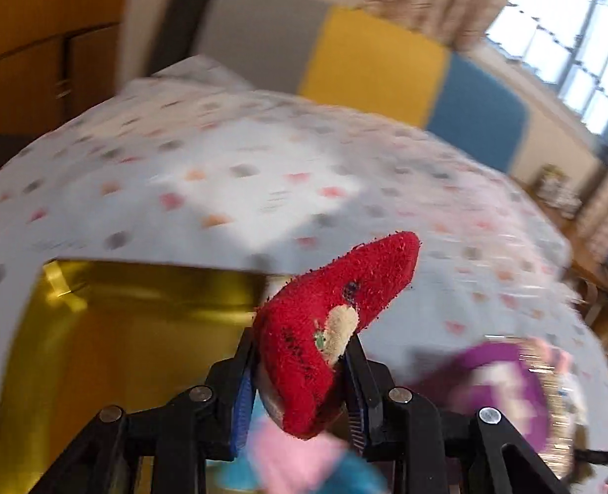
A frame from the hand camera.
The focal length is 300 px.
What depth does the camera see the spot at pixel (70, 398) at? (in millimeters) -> 178 mm.
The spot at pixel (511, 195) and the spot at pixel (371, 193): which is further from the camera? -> The spot at pixel (511, 195).
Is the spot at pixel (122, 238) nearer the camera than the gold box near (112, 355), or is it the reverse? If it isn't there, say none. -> The gold box near (112, 355).
